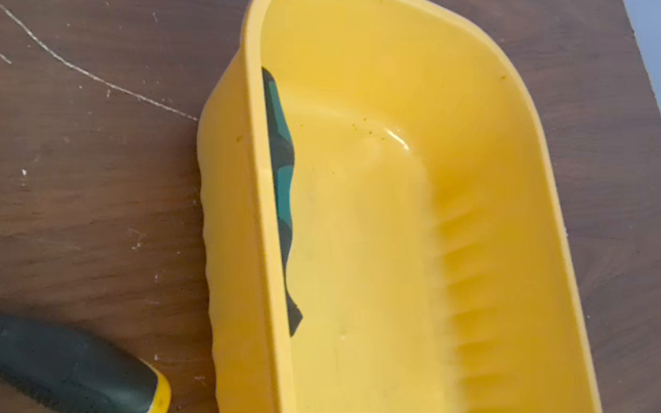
* **the yellow cap @ (x=144, y=409) depth:** 6.3 in.
* **point (x=335, y=210) range from camera:** 10.8 in.
* **point (x=5, y=362) z-depth:** 5.6 in.
* **Euclidean the yellow cap @ (x=144, y=409)–point (x=450, y=277):** 7.5 in.
